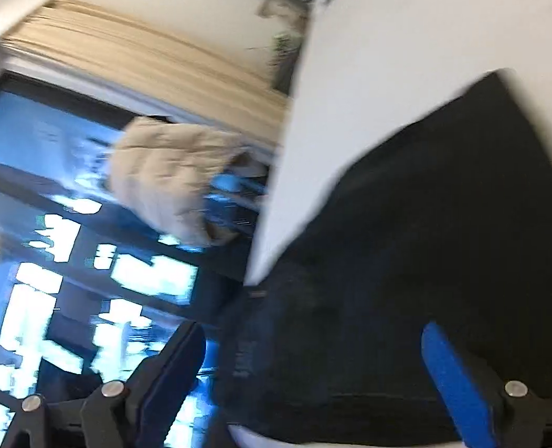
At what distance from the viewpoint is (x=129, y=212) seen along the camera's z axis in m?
1.580

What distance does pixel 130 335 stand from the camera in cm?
234.9

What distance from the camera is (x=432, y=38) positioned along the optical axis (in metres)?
0.281

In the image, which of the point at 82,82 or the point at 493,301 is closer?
the point at 493,301

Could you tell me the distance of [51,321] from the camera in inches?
82.79

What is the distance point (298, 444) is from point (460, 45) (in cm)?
39.1

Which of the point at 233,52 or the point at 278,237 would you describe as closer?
the point at 278,237

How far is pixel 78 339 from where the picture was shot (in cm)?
215.7

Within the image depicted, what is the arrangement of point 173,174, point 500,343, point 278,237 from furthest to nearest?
1. point 173,174
2. point 278,237
3. point 500,343

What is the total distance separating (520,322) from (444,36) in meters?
0.292

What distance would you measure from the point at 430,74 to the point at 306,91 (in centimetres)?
51.2

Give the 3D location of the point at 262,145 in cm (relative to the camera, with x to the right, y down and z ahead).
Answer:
(-8.3, -45.2, 182.8)

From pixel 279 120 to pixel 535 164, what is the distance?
191.4cm

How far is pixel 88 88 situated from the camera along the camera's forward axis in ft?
5.366

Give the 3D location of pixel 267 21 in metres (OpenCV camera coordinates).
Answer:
(-0.095, -1.367, 1.871)

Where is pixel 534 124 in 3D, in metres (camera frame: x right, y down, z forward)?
(0.152, -0.062, 0.139)

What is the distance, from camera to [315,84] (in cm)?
69.0

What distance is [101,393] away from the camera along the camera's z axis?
7.0cm

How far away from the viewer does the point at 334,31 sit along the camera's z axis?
760 millimetres

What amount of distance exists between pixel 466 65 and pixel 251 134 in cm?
167.8

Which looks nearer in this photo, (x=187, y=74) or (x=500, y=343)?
(x=500, y=343)

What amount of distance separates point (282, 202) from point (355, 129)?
0.215 meters

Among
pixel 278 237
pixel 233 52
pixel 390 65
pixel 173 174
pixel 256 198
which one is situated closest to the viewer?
pixel 390 65
